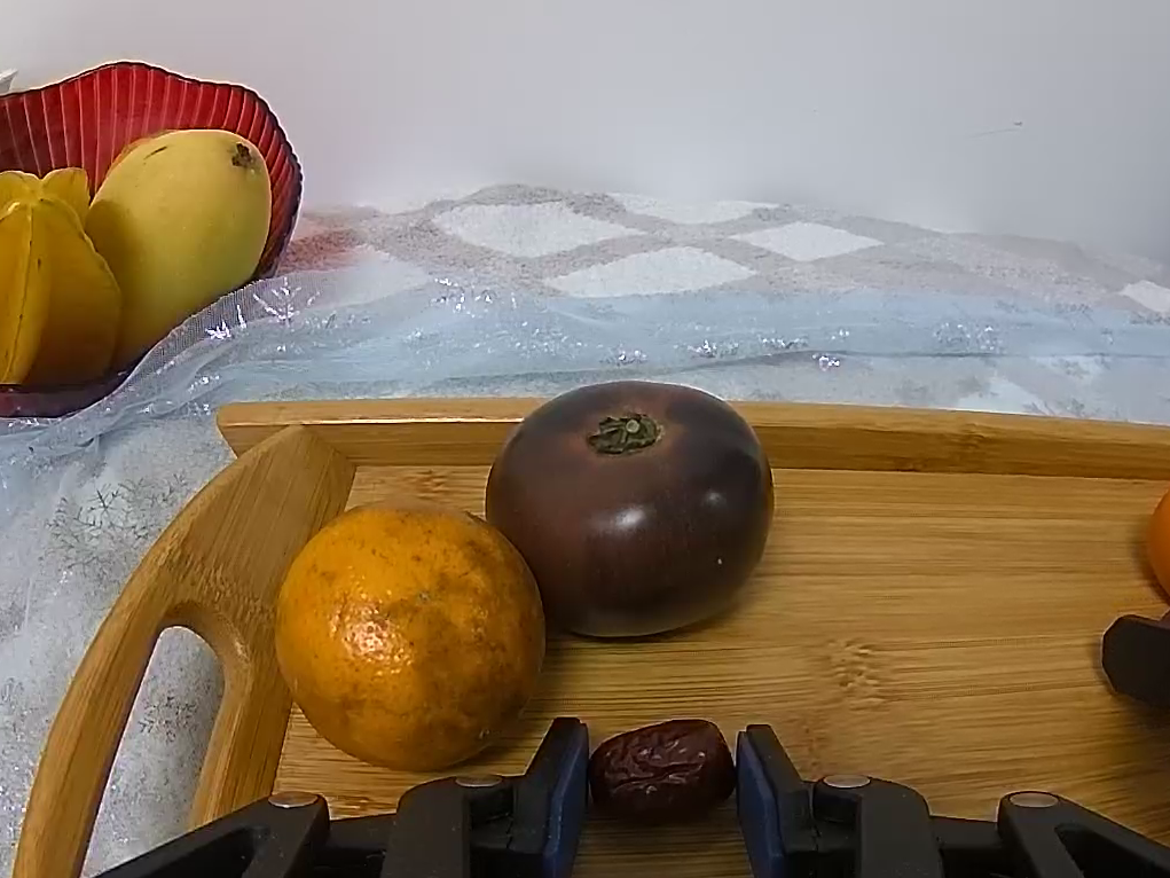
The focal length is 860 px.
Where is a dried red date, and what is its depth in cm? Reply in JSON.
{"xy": [661, 786], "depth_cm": 15.8}
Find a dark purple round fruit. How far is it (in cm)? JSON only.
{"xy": [633, 509], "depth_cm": 17.8}
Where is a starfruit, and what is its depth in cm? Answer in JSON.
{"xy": [25, 291], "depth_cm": 22.4}
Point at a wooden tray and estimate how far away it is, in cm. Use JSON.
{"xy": [902, 664], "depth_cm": 20.3}
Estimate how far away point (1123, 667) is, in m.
0.189
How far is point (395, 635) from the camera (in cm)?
14.4
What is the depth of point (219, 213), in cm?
27.2
